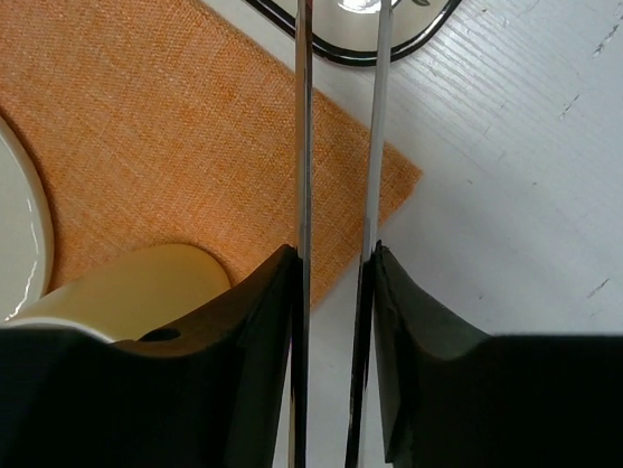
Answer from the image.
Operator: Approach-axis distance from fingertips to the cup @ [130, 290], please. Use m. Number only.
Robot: 0.005
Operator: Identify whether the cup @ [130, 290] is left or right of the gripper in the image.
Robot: left
